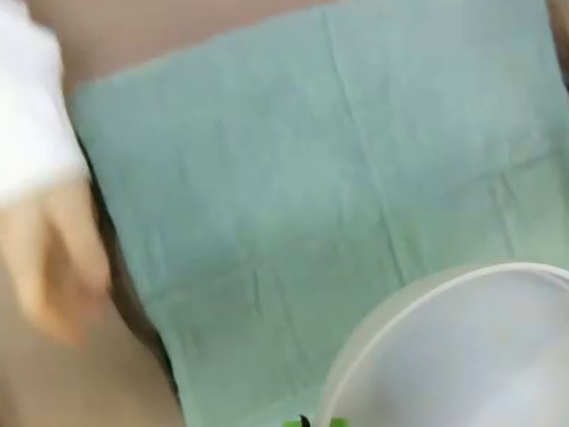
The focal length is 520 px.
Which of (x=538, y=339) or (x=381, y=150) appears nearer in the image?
(x=538, y=339)

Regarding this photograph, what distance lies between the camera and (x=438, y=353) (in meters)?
0.161

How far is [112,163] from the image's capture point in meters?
0.354

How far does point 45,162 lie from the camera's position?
279 millimetres

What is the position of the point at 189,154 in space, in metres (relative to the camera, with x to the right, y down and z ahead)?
(-0.066, -0.042, 0.357)

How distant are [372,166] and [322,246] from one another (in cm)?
6.7

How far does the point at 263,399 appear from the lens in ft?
1.207

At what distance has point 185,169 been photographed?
357 millimetres

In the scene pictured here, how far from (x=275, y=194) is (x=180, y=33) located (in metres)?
0.149

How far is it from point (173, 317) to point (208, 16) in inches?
9.17

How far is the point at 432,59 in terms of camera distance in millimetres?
363

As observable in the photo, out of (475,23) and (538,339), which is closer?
(538,339)

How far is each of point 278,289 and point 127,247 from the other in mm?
111

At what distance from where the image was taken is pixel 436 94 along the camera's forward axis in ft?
1.194

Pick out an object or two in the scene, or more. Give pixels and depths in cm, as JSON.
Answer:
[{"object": "mat", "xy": [340, 186], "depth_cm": 36.2}]

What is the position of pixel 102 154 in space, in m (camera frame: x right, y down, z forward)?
(-0.129, -0.043, 0.353)

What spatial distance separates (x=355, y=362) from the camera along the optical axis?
0.138 metres
